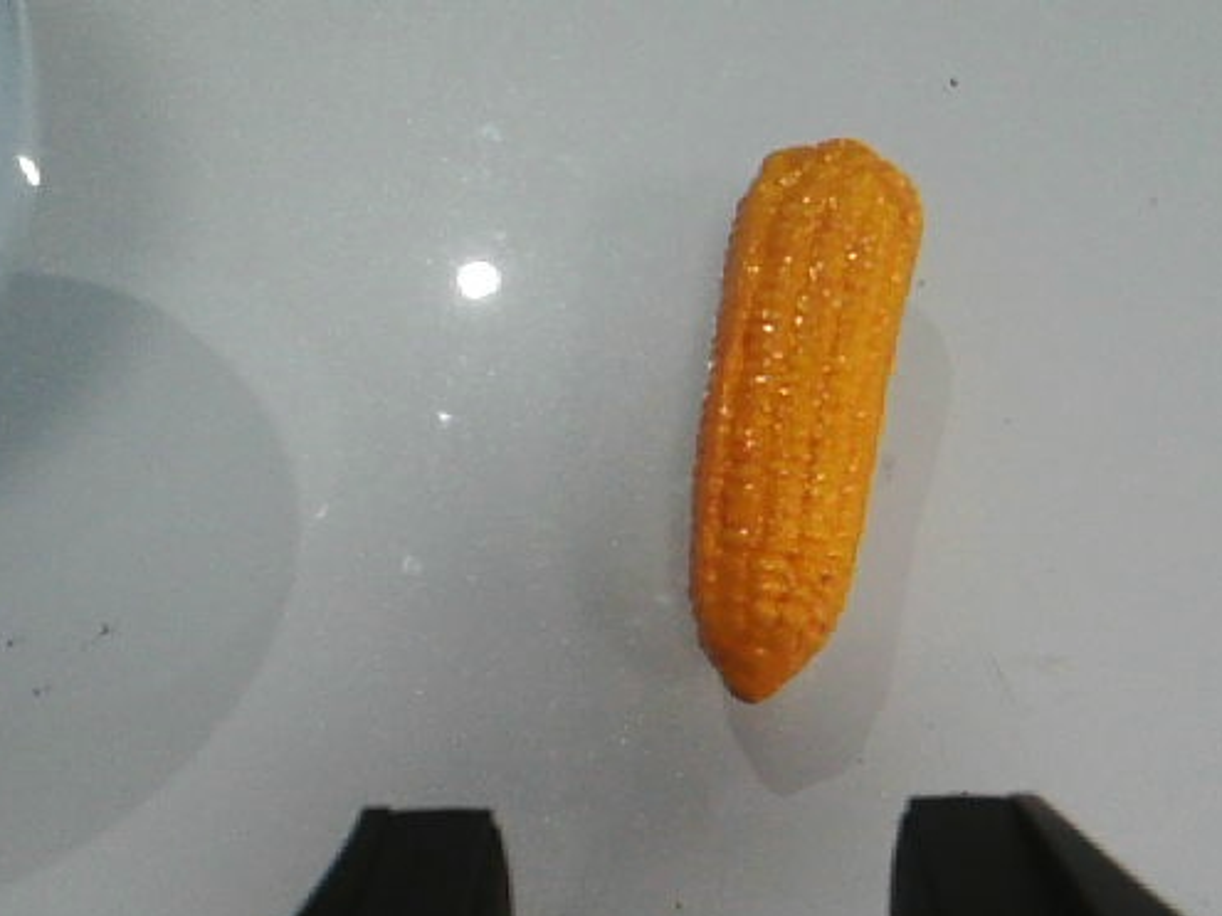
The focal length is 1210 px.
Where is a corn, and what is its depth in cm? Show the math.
Location: (823, 248)
Opposite edges: (735, 695), (844, 142)
Apparent size = √((844 − 735)² + (695 − 142)²) = 564 px
Physical size ≈ 13.4 cm
Distance from the camera = focal length × physical size ÷ apparent size = 1210 × 13.4 ÷ 564 = 28.7 cm
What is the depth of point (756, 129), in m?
0.343
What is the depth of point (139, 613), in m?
0.307
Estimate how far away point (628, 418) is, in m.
0.318
